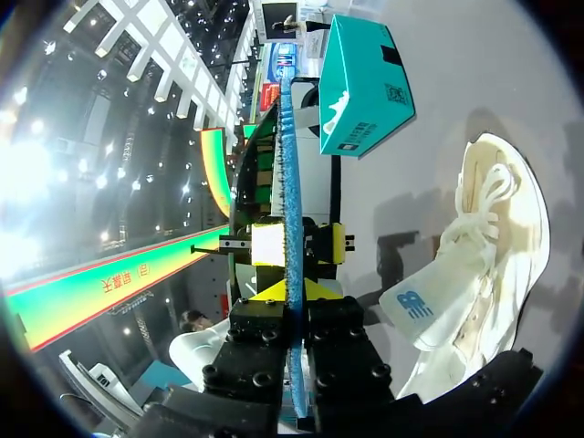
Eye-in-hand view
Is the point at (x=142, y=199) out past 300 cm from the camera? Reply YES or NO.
YES
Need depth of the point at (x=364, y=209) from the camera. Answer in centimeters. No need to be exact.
It's about 60 cm away.
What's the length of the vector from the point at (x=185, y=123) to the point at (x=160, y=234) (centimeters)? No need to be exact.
Around 384 cm, point to point.
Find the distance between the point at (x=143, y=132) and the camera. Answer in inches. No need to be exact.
It's roughly 153 in from the lens.
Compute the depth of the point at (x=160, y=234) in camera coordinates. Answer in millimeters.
It's roughly 4894 mm from the lens.
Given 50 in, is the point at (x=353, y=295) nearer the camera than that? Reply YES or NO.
YES
